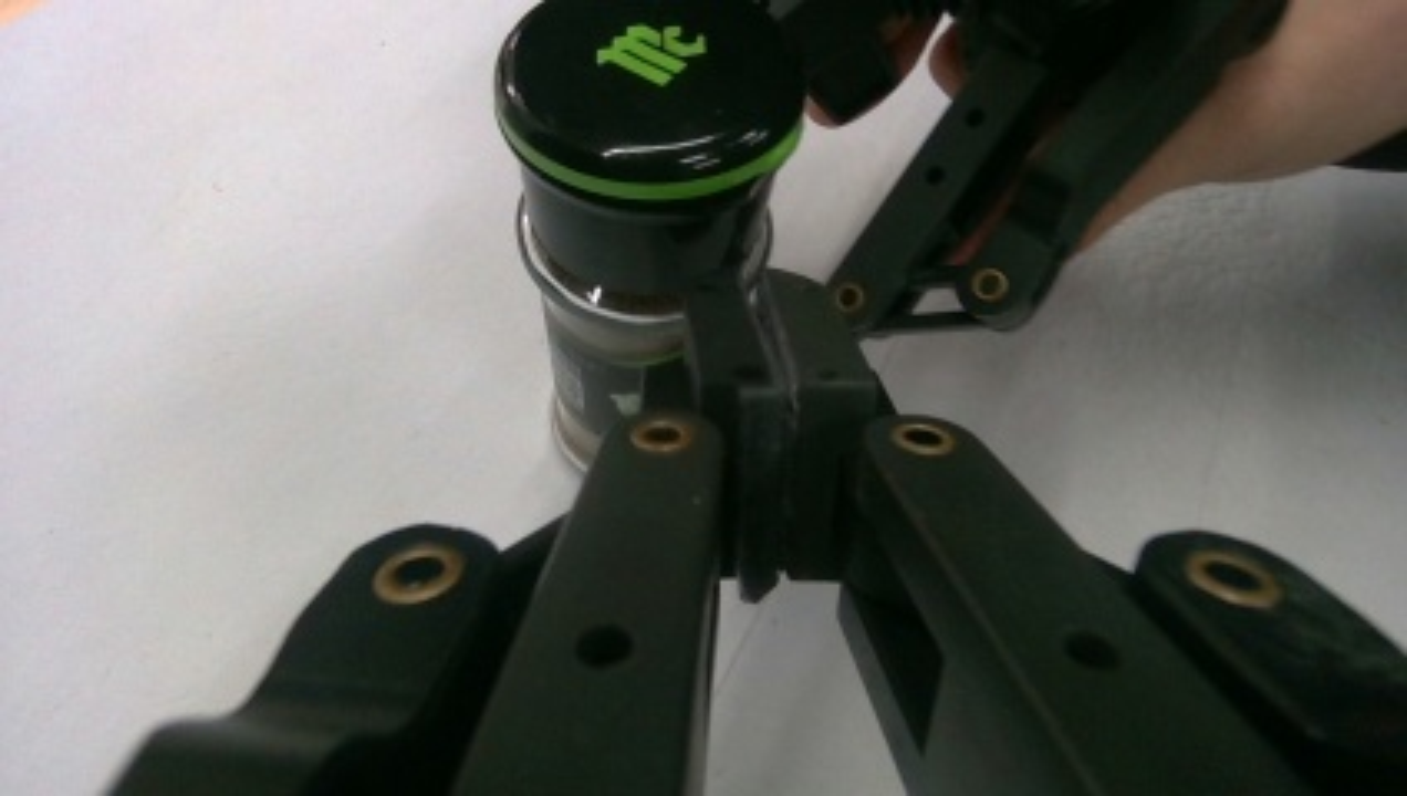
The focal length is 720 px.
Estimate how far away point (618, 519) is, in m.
0.066
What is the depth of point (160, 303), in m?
0.190
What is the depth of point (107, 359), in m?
0.181
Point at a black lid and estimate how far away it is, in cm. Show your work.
Location: (652, 91)
Edges: (499, 101), (801, 101)
Span in the image = 801 - 499 = 302 px
Real span ≈ 3.8 cm
Depth = focal length × real span / span in the image = 720 × 3.8 / 302 = 9.1 cm
